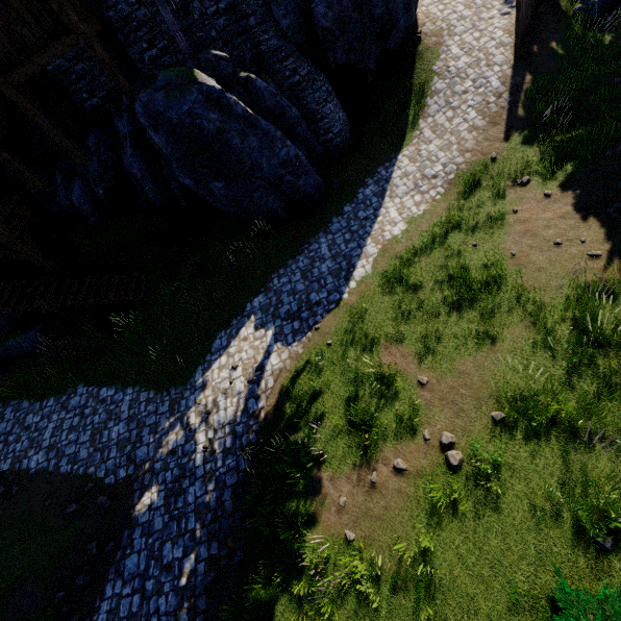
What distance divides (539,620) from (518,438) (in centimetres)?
277

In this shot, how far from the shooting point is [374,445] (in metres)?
7.74

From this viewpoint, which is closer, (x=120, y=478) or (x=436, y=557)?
(x=436, y=557)

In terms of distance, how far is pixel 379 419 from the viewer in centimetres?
802

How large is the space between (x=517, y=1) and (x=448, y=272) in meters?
9.68

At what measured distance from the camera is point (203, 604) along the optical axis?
7400 millimetres

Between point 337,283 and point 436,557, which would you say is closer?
point 436,557

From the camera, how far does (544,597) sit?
5.13 m

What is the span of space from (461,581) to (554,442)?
309 cm

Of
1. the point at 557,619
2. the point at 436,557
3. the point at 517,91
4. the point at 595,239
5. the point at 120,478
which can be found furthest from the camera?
the point at 517,91

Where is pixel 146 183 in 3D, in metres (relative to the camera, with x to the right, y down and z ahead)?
(-7.27, -5.64, 14.93)

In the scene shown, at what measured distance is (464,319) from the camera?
28.0 ft

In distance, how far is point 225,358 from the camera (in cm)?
1124

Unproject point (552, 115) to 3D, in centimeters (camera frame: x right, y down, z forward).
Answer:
(826, -666, 1103)

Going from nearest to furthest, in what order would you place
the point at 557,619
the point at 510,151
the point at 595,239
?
the point at 557,619 < the point at 595,239 < the point at 510,151

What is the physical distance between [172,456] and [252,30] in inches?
600

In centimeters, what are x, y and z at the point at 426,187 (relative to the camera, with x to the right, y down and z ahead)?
(415, -440, 1169)

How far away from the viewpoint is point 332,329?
33.1 ft

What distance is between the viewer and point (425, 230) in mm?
10598

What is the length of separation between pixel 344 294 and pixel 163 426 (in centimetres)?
709

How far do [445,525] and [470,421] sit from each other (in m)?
2.09

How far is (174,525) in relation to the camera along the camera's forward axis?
342 inches

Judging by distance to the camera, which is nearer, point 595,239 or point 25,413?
point 595,239
